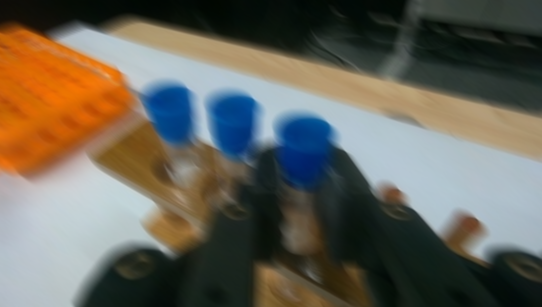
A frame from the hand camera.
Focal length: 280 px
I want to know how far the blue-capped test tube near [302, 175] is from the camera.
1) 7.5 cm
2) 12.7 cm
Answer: 1
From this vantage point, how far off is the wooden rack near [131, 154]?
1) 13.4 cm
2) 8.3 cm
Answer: 1
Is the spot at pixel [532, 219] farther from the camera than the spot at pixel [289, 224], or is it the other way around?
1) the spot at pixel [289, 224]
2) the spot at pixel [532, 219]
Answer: 2
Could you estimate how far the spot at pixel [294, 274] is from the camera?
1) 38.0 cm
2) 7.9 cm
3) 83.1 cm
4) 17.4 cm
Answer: 2
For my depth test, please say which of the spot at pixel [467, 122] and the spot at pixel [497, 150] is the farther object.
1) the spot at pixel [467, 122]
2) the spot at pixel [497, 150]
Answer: 1
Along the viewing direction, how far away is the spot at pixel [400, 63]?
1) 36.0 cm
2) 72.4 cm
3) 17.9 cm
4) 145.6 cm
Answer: 4
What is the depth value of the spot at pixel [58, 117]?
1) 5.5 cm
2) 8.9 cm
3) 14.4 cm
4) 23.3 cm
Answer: 4
